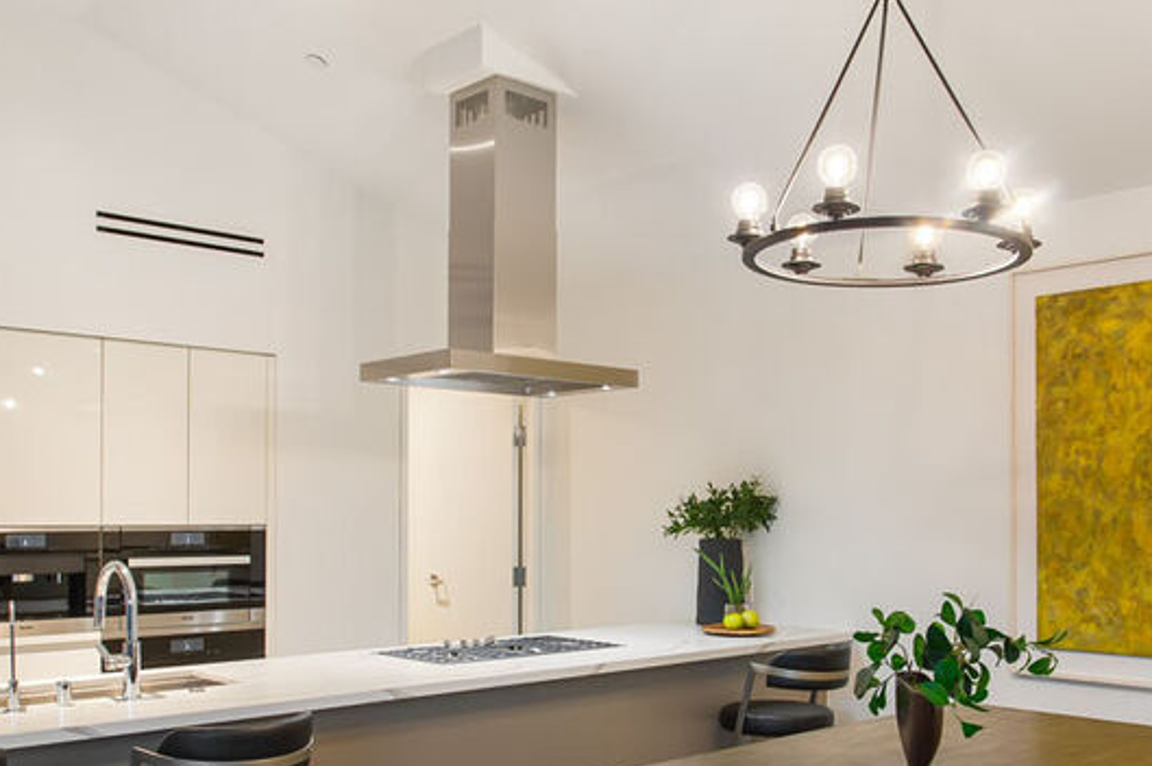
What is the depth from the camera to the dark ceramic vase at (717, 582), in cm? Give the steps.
Opposite edges: (720, 537), (720, 624)
Physical size across the view ≈ 38.6 cm
Size in the image = 624 - 537 = 87 px
Focal length ≈ 1180 px
Distance = focal length * physical size / size in the image = 1180 * 38.6 / 87 = 523.5 cm
